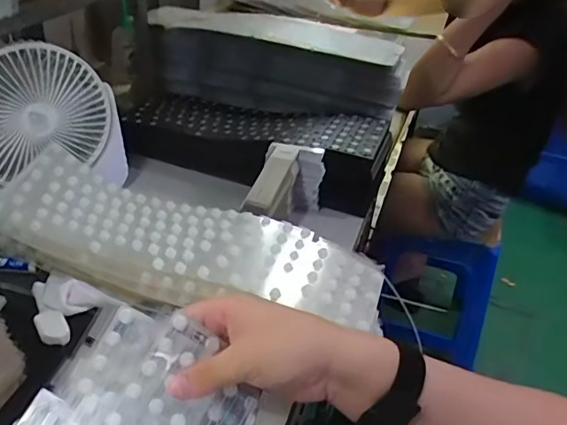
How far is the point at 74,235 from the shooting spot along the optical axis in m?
0.507

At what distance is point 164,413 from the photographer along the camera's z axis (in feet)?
1.161

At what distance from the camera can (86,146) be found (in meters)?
0.609

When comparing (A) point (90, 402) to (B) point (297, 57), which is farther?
(B) point (297, 57)

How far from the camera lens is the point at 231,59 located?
0.816 metres

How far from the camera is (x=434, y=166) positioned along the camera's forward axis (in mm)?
1362

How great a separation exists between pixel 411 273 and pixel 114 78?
3.680ft

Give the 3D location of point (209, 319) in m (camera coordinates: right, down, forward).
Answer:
(-0.055, 0.080, 0.375)

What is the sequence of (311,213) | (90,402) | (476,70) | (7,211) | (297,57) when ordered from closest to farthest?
(90,402) < (7,211) < (311,213) < (297,57) < (476,70)

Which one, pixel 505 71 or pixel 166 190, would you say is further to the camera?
pixel 505 71

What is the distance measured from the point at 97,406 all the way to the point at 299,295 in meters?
0.188

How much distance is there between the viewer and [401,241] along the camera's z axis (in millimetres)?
1331

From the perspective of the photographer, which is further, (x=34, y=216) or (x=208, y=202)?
(x=208, y=202)

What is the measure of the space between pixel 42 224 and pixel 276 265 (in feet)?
0.813

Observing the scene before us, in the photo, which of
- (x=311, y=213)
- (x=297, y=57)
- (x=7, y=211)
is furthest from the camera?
(x=297, y=57)

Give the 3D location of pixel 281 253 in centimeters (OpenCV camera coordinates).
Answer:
(-0.2, 4.0, 48.9)

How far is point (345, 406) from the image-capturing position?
1.205 ft

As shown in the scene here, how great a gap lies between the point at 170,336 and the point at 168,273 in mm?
111

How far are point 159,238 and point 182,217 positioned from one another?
40mm

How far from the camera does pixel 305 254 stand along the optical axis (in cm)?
49.9

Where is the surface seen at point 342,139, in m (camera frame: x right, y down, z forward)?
(0.075, -0.094, 0.656)

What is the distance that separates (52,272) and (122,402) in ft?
0.707

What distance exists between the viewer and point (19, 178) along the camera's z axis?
0.541 m
